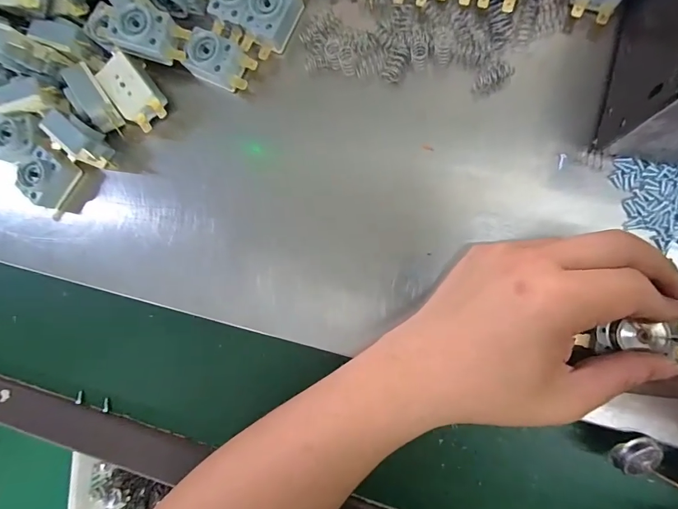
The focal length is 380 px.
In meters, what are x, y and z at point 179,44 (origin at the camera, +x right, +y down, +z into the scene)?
(-0.108, -0.143, 0.276)

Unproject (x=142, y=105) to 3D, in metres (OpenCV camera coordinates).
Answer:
(-0.134, -0.101, 0.276)

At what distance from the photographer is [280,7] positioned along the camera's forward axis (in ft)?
0.847

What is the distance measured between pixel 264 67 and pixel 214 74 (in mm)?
36

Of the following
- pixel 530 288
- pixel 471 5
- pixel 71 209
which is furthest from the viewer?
pixel 71 209

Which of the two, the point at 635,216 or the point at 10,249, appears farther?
the point at 10,249

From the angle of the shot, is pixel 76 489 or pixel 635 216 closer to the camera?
pixel 635 216

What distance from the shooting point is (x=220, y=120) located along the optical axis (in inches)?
12.33

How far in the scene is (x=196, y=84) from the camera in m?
0.299

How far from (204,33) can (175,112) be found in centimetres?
6.2

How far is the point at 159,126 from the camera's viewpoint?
0.292 meters

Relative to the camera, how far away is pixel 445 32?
0.245m

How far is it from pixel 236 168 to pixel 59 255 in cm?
15.4

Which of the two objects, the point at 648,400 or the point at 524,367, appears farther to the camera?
the point at 648,400

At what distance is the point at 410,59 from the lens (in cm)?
24.7

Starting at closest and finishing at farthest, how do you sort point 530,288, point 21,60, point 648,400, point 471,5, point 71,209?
point 530,288
point 648,400
point 471,5
point 21,60
point 71,209

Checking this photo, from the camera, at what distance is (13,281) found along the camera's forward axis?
0.812 meters

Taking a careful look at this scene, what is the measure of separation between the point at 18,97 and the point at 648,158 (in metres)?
0.430

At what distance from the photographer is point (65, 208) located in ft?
1.001

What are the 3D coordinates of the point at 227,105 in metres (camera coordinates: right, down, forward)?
(-0.086, -0.115, 0.311)

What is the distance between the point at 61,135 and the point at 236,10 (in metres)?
0.145

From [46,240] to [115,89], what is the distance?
131mm

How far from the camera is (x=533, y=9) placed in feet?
0.774
